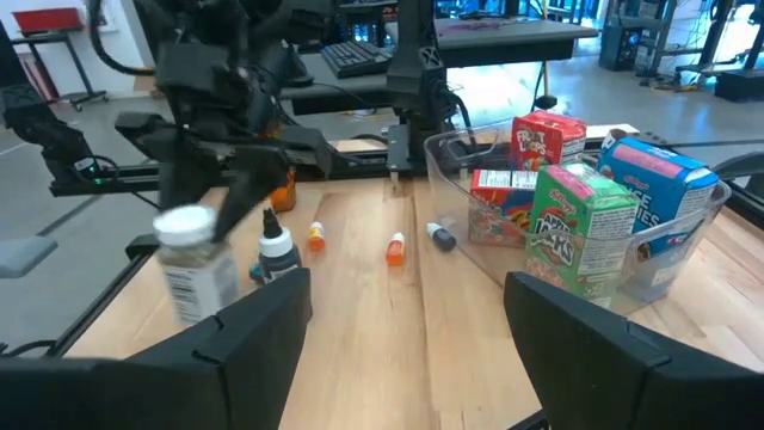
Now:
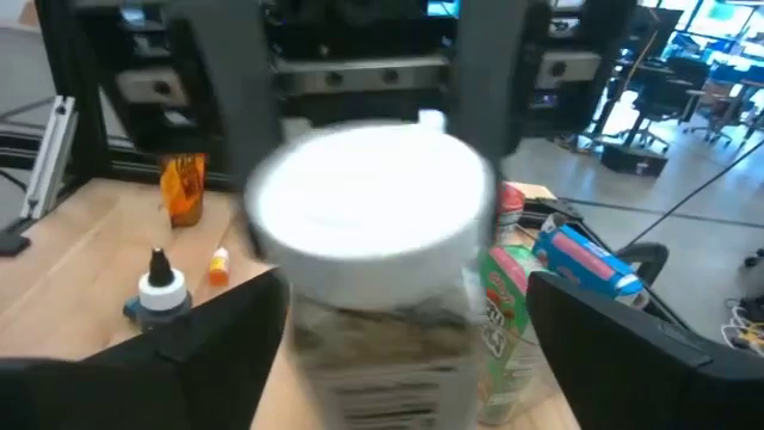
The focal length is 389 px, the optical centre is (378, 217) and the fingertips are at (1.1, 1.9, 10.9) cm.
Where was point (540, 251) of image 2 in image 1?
[603, 167]
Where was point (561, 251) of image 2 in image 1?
[624, 161]
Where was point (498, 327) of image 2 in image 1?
[567, 238]
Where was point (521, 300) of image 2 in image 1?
[581, 208]
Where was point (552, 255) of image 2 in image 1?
[615, 167]
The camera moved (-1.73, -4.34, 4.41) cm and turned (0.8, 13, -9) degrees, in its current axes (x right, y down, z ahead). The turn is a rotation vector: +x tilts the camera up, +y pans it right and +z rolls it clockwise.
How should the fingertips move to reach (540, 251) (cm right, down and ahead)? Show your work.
In image 1: (603, 167)
Lens distortion: small
Corrected for the turn = (603, 167) rotated by (-0.8, -13, 9) degrees = (501, 203)
Disparity in y = 203 - 251 = -48 px
Pixels from centre = 203 - 217 = -14 px
Depth = (focal length · move down - pixels from centre · move ahead) / disparity = (389 · (-4.34) - (-14) · 4.41) / (-48) = (-1688.26 - (-61.74)) / (-48) = -1626.52 / (-48) = 33.9 cm
Right of the camera = (x - centre x) · depth / focal length = (540 - 378) · 33.9 / 389 = 14.1 cm
Down from the camera = (y - centre y) · depth / focal length = (251 - 217) · 33.9 / 389 = 3.0 cm
Offset = (right, down, depth) - fingertips = (14.1, 3.0, 33.9) - (1.1, 1.9, 10.9) = (13.0, 1.1, 23.0) cm
Between the fingers? no
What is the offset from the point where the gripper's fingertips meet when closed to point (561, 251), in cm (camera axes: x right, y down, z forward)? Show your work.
In image 1: (624, 161)
Lens distortion: small
Corrected for the turn = (624, 161) rotated by (-0.8, -13, 9) degrees = (519, 201)
Disparity in y = 201 - 251 = -50 px
Pixels from centre = 201 - 217 = -16 px
Depth = (focal length · move down - pixels from centre · move ahead) / disparity = (389 · (-4.34) - (-16) · 4.41) / (-50) = (-1688.26 - (-70.56)) / (-50) = -1617.7 / (-50) = 32.4 cm
Right of the camera ≈ 15.4 cm
Down from the camera ≈ 2.9 cm
Offset = (right, down, depth) - fingertips = (15.4, 2.9, 32.4) - (1.1, 1.9, 10.9) = (14.3, 1.0, 21.5) cm
Between the fingers? no
